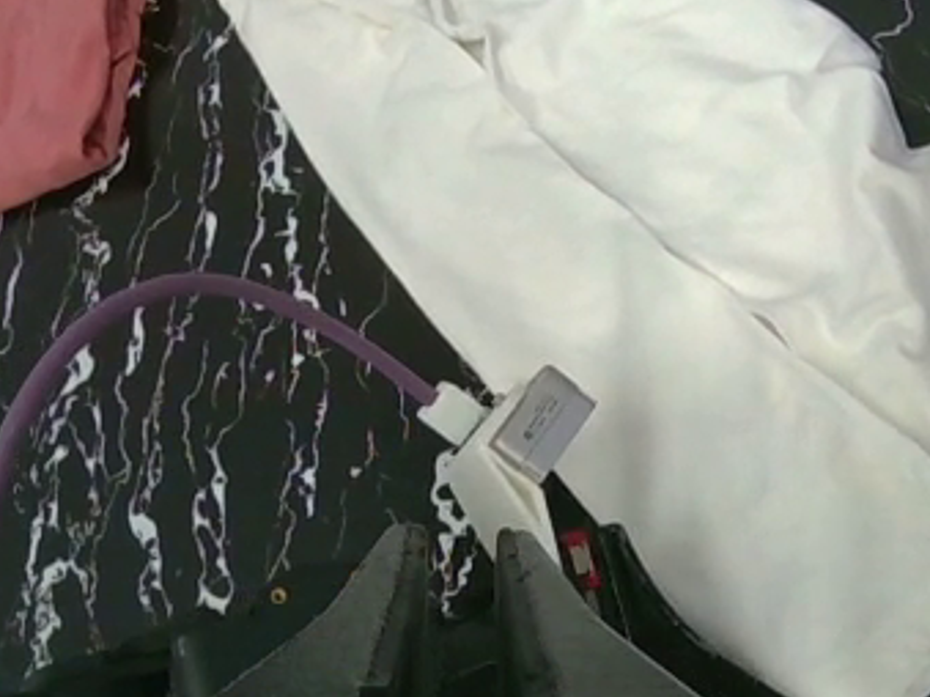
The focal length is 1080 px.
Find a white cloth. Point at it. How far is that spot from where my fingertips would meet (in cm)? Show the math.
Where the fingertips would meet: at (456, 558), depth ≈ 14.9 cm
White cloth: at (626, 160), depth ≈ 50.9 cm
Forward = object depth − fingertip depth = 50.9 − 14.9 = 36.0 cm
Right of the fingertips ≈ 7.6 cm
Down from the fingertips ≈ -14.1 cm
Straight-line distance = √(forward² + right² + down²) = √(36.0² + 7.6² + (-14.1)²) = 39.4 cm
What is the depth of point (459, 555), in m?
0.514
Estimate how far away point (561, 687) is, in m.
0.091
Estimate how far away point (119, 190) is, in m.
0.733
